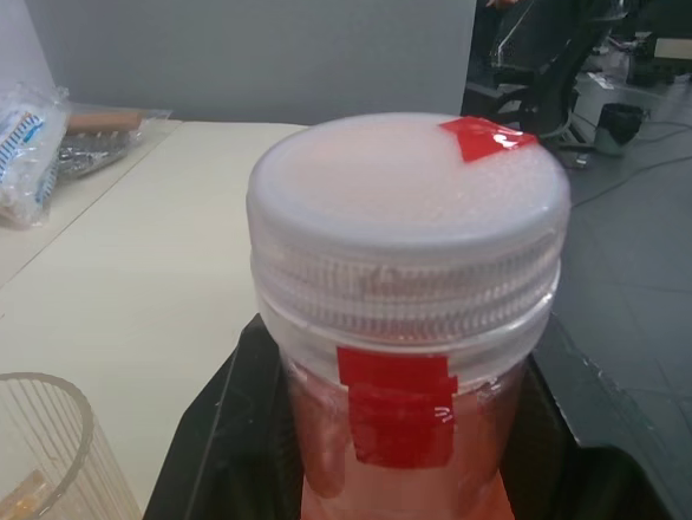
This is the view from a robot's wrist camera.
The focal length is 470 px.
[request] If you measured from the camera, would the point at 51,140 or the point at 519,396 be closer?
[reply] the point at 519,396
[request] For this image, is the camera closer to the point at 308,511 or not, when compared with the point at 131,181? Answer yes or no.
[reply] yes
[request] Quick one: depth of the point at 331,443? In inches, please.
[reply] 2.5 inches
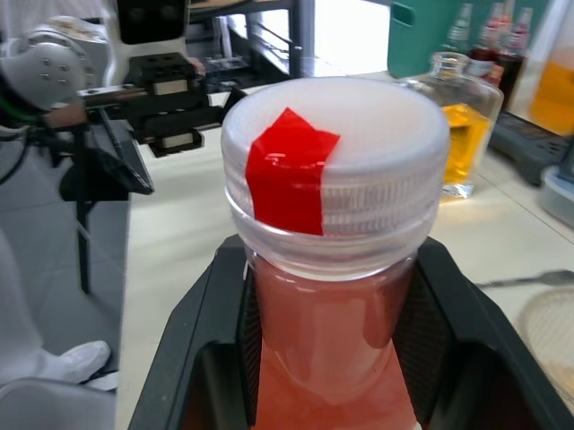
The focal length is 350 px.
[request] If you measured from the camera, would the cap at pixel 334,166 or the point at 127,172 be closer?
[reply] the cap at pixel 334,166
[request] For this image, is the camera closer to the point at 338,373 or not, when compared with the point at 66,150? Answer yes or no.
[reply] yes
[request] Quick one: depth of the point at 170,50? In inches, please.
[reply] 9.1 inches
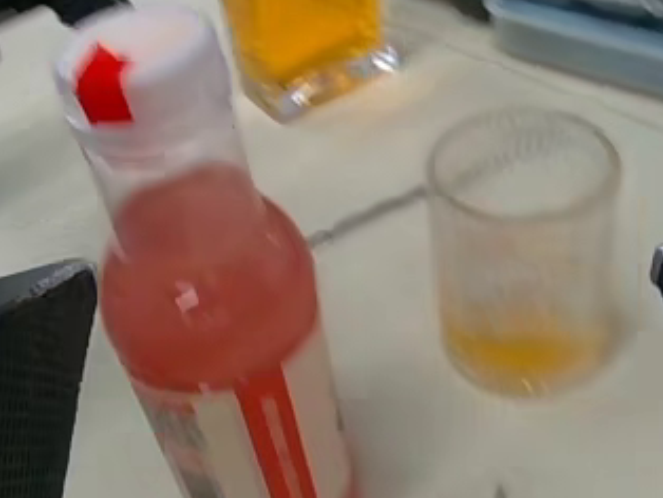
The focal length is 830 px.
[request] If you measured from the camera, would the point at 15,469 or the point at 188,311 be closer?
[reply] the point at 15,469
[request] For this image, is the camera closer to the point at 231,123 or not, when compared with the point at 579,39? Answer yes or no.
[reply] yes
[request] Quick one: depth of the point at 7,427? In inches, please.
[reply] 2.9 inches
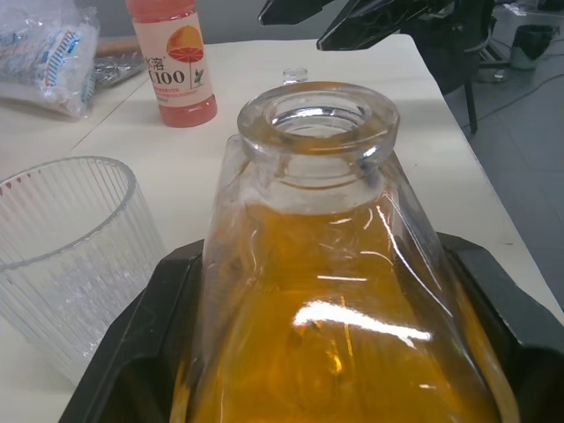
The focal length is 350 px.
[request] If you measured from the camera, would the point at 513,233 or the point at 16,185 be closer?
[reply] the point at 16,185
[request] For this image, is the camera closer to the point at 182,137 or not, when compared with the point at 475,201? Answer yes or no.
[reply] no
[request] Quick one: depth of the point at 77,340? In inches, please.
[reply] 5.3 inches
